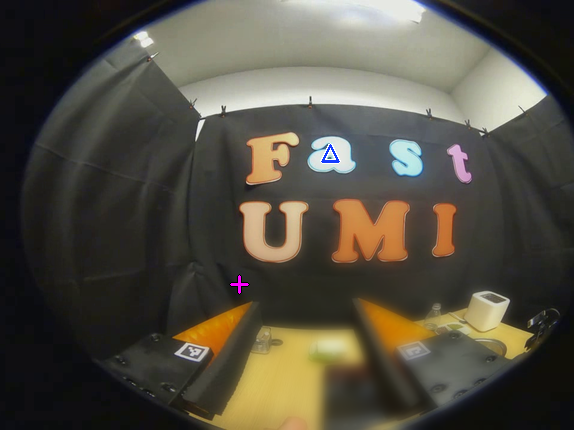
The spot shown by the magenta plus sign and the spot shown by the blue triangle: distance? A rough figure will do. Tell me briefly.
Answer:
About 86 centimetres apart.
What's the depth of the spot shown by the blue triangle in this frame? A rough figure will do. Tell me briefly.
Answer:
About 88 centimetres.
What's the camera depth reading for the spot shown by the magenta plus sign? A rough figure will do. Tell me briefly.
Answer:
Roughly 87 centimetres.
